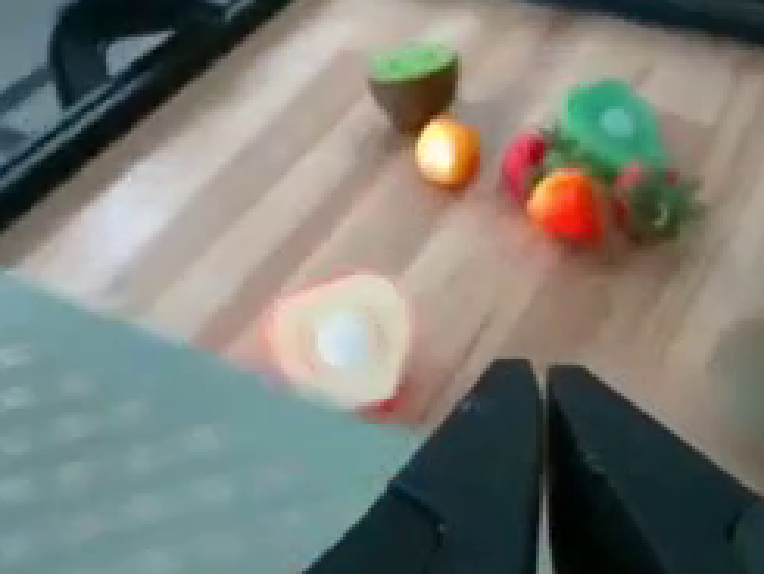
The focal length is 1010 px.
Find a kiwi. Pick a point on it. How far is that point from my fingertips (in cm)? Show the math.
Where the fingertips would meet: pixel (530, 421), depth ≈ 11.0 cm
Kiwi: pixel (413, 70), depth ≈ 51.2 cm
Ahead = object depth − fingertip depth = 51.2 − 11.0 = 40.2 cm
Right of the fingertips ≈ -2.2 cm
Down from the fingertips ≈ -10.7 cm
Distance = √(ahead² + right² + down²) = √(40.2² + (-2.2)² + (-10.7)²) = 41.7 cm
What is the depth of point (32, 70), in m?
2.34
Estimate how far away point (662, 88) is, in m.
0.56
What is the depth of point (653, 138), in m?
0.48
